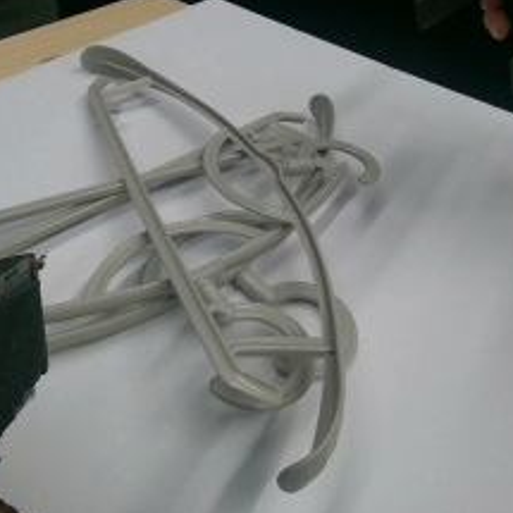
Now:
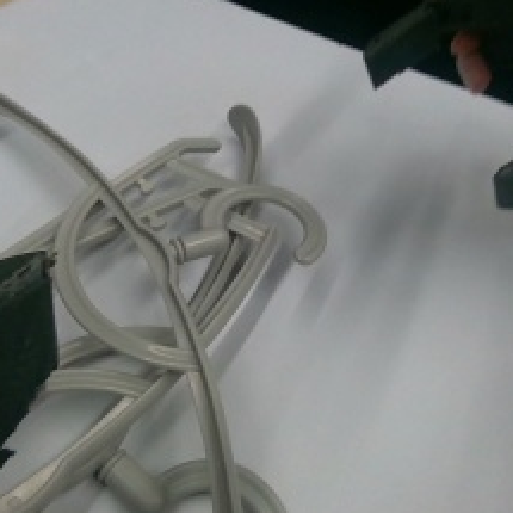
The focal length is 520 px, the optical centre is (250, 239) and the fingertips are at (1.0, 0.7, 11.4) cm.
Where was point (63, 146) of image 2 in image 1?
[203, 107]
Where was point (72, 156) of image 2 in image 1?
[210, 113]
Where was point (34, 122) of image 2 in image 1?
[181, 92]
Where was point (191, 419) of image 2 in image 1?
[296, 259]
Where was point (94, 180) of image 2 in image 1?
[225, 127]
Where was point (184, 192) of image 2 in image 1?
[282, 141]
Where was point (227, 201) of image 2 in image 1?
[313, 147]
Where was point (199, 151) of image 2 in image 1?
[290, 120]
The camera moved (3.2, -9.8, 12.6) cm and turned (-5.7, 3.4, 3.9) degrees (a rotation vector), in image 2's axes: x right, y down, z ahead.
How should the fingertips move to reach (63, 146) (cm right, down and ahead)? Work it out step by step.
Match in image 1: (203, 107)
Lens distortion: small
With the camera's turn undone = (203, 107) rotated by (5.7, -3.4, -3.9) degrees = (159, 54)
Disparity in x = 159 − 63 = 96 px
Pixels from centre = 159 − 250 = -91 px
Depth = (focal length × move right − pixels from centre × move ahead) ÷ disparity = (520 × 3.2 − (-91) × 12.6) ÷ 96 = (1664 − (-1146.6)) ÷ 96 = 2810.6 ÷ 96 = 29.3 cm
Right of the camera = (x − centre x) × depth ÷ focal length = (63 − 250) × 29.3 ÷ 520 = -10.5 cm
Down from the camera = (y − centre y) × depth ÷ focal length = (146 − 239) × 29.3 ÷ 520 = -5.2 cm
Offset = (right, down, depth) − fingertips = (-10.5, -5.2, 29.3) − (1.0, 0.7, 11.4) = (-11.5, -5.9, 17.9) cm
Between the fingers? no
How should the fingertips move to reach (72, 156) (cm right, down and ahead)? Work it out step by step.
Match in image 1: (210, 113)
Lens distortion: small
With the camera's turn undone = (210, 113) rotated by (5.7, -3.4, -3.9) degrees = (166, 60)
Disparity in y = 60 − 156 = -96 px
Pixels from centre = 60 − 239 = -179 px
Depth = (focal length × move down − pixels from centre × move ahead) ÷ disparity = (520 × (-9.8) − (-179) × 12.6) ÷ (-96) = (-5096 − (-2255.4)) ÷ (-96) = -2840.6 ÷ (-96) = 29.6 cm
Right of the camera = (x − centre x) × depth ÷ focal length = (72 − 250) × 29.6 ÷ 520 = -10.1 cm
Down from the camera = (y − centre y) × depth ÷ focal length = (156 − 239) × 29.6 ÷ 520 = -4.7 cm
Offset = (right, down, depth) − fingertips = (-10.1, -4.7, 29.6) − (1.0, 0.7, 11.4) = (-11.1, -5.4, 18.2) cm
Between the fingers? no
